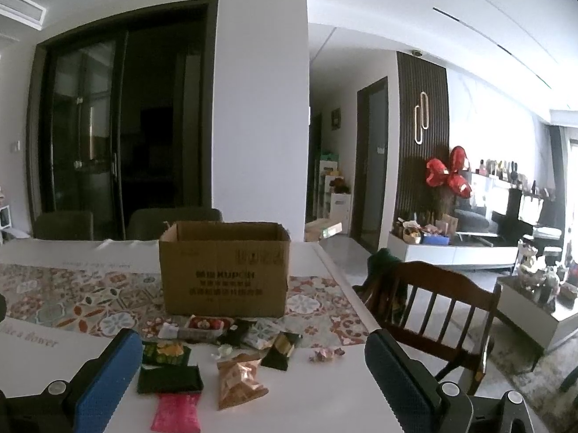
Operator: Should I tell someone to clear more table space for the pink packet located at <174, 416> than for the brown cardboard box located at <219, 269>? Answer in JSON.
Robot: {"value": "no"}
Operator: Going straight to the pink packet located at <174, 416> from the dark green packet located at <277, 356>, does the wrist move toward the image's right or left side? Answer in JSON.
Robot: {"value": "left"}
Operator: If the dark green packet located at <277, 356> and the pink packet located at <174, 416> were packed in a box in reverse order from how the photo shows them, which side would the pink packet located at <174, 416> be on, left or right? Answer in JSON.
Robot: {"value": "right"}
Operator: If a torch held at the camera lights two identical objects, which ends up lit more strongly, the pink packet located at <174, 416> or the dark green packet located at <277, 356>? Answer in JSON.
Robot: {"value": "the pink packet"}
